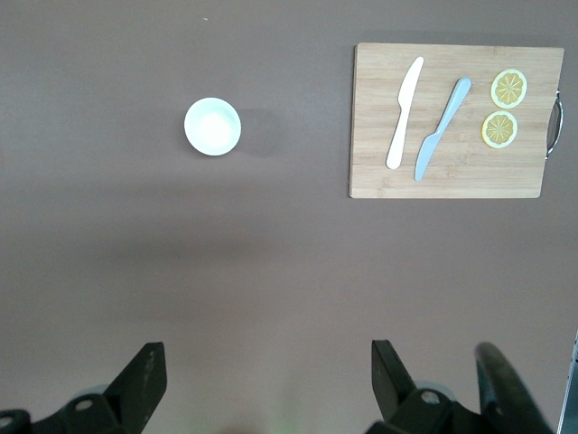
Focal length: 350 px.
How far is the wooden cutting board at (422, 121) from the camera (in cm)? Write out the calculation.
Real size ~ 32.6 cm
Edge pixels: (352, 120), (547, 125)
Size in pixels = sqrt((547 - 352)**2 + (125 - 120)**2) = 195 px
Distance from the camera = focal length * real size / size in pixels = 350 * 32.6 / 195 = 58.5 cm
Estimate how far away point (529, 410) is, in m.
0.094
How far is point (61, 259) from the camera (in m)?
0.581
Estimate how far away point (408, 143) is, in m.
0.559
